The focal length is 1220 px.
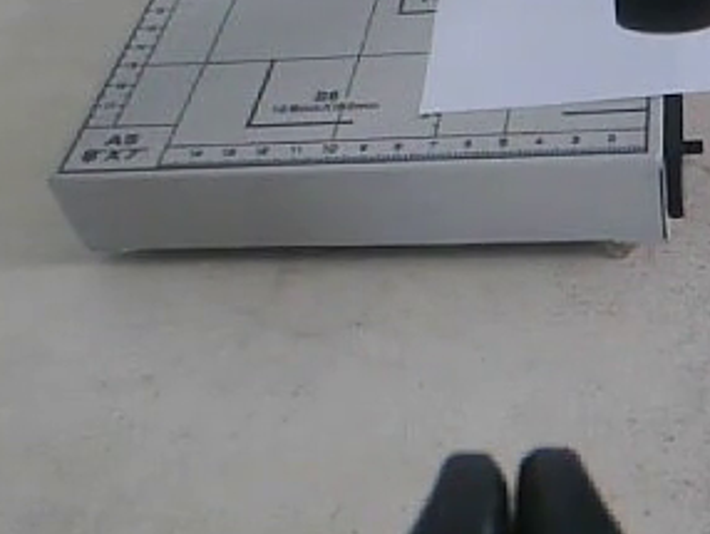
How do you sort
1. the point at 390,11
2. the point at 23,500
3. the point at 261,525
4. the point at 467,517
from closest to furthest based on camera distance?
the point at 467,517 < the point at 261,525 < the point at 23,500 < the point at 390,11

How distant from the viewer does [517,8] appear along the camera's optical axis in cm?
37.8

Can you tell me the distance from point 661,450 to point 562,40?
13.0 centimetres

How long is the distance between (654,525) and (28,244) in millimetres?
224

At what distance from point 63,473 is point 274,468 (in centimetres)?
5.8

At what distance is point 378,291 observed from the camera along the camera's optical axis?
35.9 cm

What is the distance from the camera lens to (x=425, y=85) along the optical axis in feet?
1.183

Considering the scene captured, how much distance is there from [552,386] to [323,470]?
6.3 centimetres

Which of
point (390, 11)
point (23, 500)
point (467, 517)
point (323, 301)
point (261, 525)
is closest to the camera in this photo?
point (467, 517)

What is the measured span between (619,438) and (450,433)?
44 millimetres

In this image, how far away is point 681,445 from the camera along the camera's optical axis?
299 mm

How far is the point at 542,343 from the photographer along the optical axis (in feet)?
1.088

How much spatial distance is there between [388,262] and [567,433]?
85mm

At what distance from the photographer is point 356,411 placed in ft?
1.086

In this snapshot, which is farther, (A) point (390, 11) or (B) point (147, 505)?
(A) point (390, 11)

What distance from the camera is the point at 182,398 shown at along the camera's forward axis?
34.9cm

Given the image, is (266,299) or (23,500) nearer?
(23,500)

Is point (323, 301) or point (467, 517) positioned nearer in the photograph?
point (467, 517)

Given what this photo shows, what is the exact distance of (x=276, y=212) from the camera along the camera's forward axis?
35.9cm

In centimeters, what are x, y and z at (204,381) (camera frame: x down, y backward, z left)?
(3.2, -35.2, 4.1)

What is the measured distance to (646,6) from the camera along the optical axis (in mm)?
190

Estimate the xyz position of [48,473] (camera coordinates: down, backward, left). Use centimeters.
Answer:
(5.4, -34.2, 8.0)

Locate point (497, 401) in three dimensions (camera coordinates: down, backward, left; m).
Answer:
(0.035, -0.322, -0.038)
